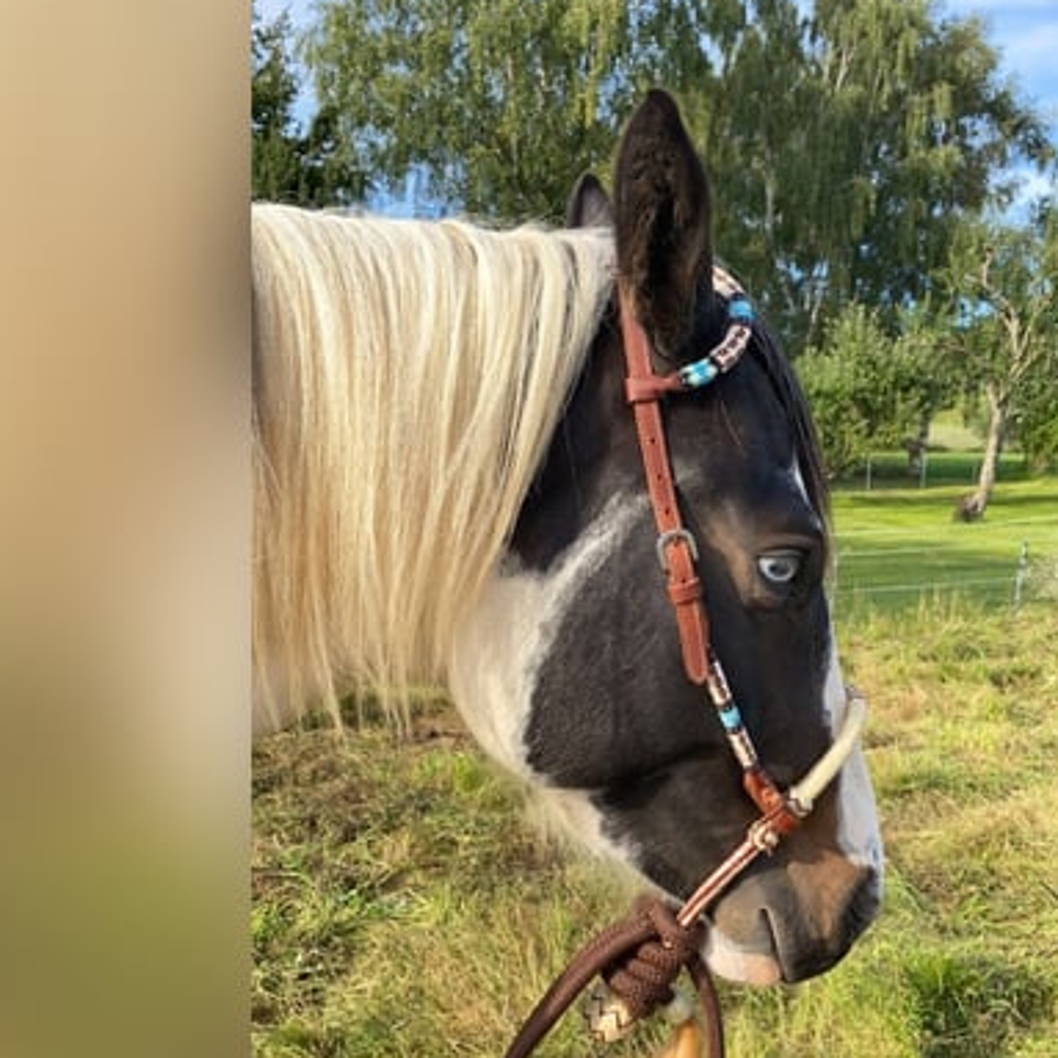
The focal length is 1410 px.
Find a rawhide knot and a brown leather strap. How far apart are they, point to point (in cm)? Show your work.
Rawhide knot: at (645, 973), depth ≈ 107.1 cm
Brown leather strap: at (667, 501), depth ≈ 106.0 cm
Gap across the image ≈ 35.7 cm
Depth gap = 107.1 - 106.0 = 1.1 cm
Distance = √(gap across the image² + depth gap²) = √(35.7² + 1.1²) = 35.7 cm
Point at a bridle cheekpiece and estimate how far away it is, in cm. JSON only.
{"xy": [689, 589], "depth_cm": 105.8}
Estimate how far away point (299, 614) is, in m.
1.034
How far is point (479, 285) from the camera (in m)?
1.039
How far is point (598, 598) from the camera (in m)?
1.090
